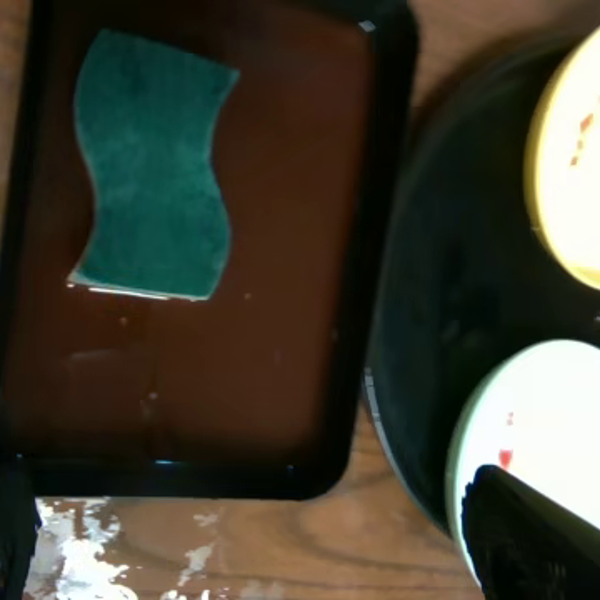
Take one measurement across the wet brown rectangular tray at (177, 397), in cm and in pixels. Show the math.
True size ≈ 18.8 cm
Opposite edges: (5, 218), (376, 270)
Apparent size = √((376 − 5)² + (270 − 218)²) = 375 px
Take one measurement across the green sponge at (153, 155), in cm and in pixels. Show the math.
True size ≈ 11.4 cm
Opposite edges: (147, 293), (158, 44)
Apparent size = √((158 − 147)² + (293 − 44)²) = 249 px
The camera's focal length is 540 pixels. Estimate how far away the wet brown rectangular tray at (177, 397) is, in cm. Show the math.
Distance = focal length × true size / apparent size = 540 × 18.8 / 375 = 27.1 cm
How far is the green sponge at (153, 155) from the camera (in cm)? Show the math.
Distance = focal length × true size / apparent size = 540 × 11.4 / 249 = 24.7 cm
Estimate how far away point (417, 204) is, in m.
0.329
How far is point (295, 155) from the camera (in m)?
0.298
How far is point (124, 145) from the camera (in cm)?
24.7
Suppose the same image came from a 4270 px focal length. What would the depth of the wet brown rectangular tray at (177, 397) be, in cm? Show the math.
Distance = focal length × true size / apparent size = 4270 × 18.8 / 375 = 214.1 cm
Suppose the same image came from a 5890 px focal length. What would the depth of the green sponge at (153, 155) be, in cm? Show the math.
Distance = focal length × true size / apparent size = 5890 × 11.4 / 249 = 269.7 cm
